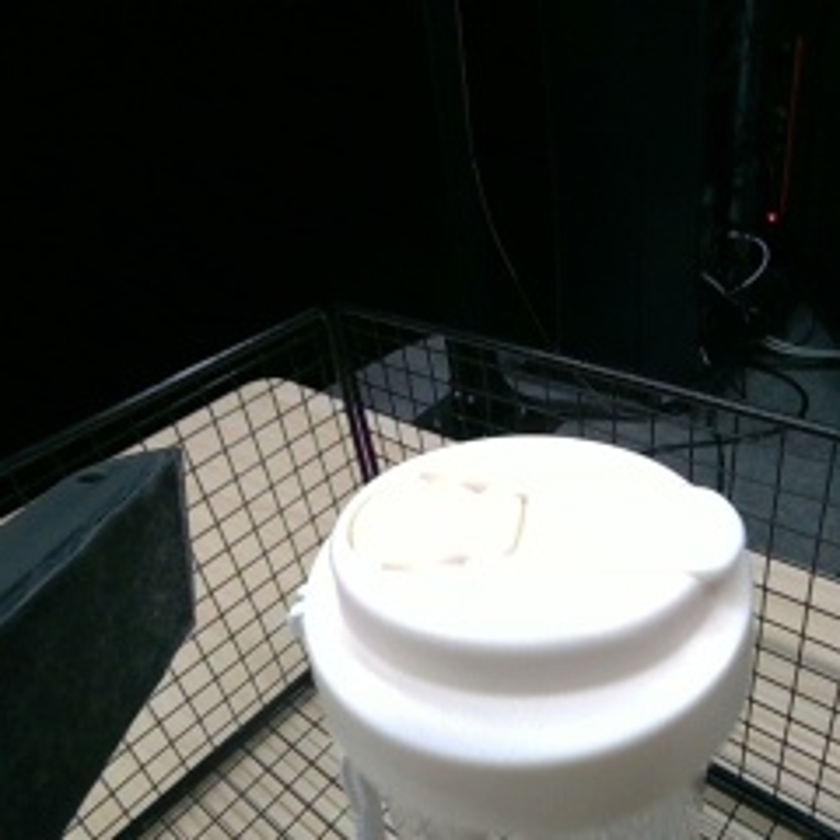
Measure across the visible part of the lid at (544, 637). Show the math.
Real size ~ 7.9 cm
Endpoints: (302, 637), (754, 637)
Apparent size = 754 - 302 = 452 px
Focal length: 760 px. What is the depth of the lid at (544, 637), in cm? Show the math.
Distance = focal length * real size / apparent size = 760 * 7.9 / 452 = 13.3 cm
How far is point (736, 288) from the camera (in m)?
1.733
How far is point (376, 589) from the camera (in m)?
0.130
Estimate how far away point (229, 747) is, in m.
0.320
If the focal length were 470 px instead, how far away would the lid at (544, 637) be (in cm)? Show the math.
Distance = focal length * real size / apparent size = 470 * 7.9 / 452 = 8.2 cm
